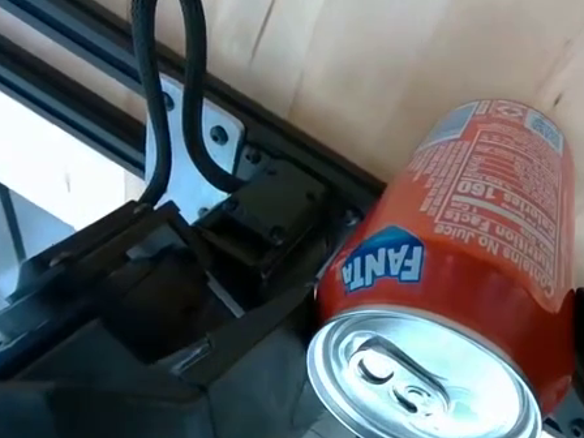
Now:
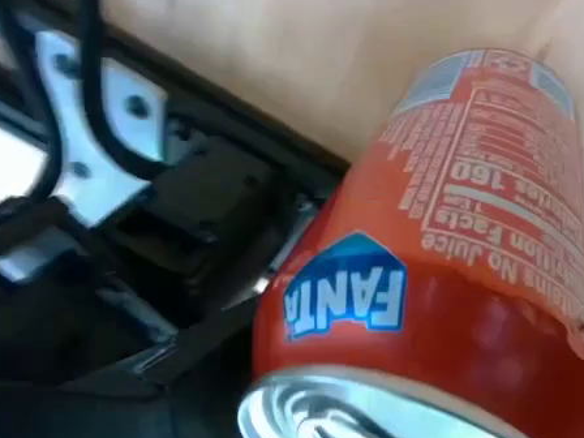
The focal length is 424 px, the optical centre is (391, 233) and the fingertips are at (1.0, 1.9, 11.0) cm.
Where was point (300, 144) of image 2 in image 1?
[349, 168]
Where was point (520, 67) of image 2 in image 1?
[518, 113]
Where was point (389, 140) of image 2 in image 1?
[415, 167]
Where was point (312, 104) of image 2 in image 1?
[360, 139]
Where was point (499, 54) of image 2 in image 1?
[502, 103]
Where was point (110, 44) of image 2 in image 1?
[203, 85]
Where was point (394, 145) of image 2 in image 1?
[418, 170]
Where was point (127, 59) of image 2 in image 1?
[213, 96]
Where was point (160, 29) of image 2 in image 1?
[239, 72]
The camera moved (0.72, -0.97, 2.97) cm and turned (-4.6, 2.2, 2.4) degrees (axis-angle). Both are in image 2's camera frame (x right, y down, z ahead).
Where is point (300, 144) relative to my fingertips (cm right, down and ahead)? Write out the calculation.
Match in image 1: (349, 168)
Lens distortion: small
Without the rotation = (349, 168) rotated by (4.6, -2.2, -2.4) degrees = (328, 134)
Disparity in x = 328 - 300 = 28 px
Pixels from centre = 328 - 391 = -63 px
Depth = (focal length * move right - pixels from centre * move ahead) / disparity = (424 * 0.72 - (-63) * 2.97) / 28 = (305.28 - (-187.11)) / 28 = 492.39 / 28 = 17.6 cm
Right of the camera = (x - centre x) * depth / focal length = (300 - 391) * 17.6 / 424 = -3.8 cm
Down from the camera = (y - centre y) * depth / focal length = (144 - 233) * 17.6 / 424 = -3.7 cm
From the fingertips = (right, down, depth) - fingertips = (-3.8, -3.7, 17.6) - (1.0, 1.9, 11.0) = (-4.8, -5.6, 6.6) cm
Between the fingers? no
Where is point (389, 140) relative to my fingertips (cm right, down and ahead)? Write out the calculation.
Match in image 1: (415, 167)
Lens distortion: small
Without the rotation = (415, 167) rotated by (4.6, -2.2, -2.4) degrees = (395, 131)
Disparity in y = 131 - 140 = -9 px, too small to triangulate
Depth by eye: about 9.7 cm
Right of the camera = (x - centre x) * depth / focal length = (389 - 391) * 9.7 / 424 = 0.0 cm
Down from the camera = (y - centre y) * depth / focal length = (140 - 233) * 9.7 / 424 = -2.1 cm
From the fingertips = (right, down, depth) - fingertips = (0.0, -2.1, 9.7) - (1.0, 1.9, 11.0) = (-1.0, -4.0, -1.3) cm
Between the fingers? no
